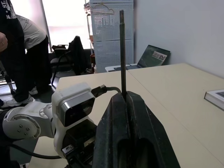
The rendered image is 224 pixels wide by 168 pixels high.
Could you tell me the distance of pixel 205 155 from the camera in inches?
11.02

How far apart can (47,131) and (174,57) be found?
3.152 feet

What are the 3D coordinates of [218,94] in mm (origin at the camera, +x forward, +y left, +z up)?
(439, -350, -34)

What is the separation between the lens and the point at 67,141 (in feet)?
0.60

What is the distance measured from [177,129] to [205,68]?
1.748ft

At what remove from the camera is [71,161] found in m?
0.16

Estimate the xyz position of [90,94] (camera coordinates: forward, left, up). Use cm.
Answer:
(16.6, 2.4, -1.3)

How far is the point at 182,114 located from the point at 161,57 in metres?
0.78

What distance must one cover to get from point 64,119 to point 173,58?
98.9cm

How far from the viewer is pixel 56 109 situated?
0.531ft

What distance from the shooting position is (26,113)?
0.23m

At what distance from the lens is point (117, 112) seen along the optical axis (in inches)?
2.78

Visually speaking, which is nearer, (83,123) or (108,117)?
(108,117)

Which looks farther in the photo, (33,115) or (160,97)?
(160,97)

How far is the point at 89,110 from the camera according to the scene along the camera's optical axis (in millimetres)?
187

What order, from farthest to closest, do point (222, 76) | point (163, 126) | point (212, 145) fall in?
point (222, 76) → point (212, 145) → point (163, 126)

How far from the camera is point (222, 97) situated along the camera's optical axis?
424 mm
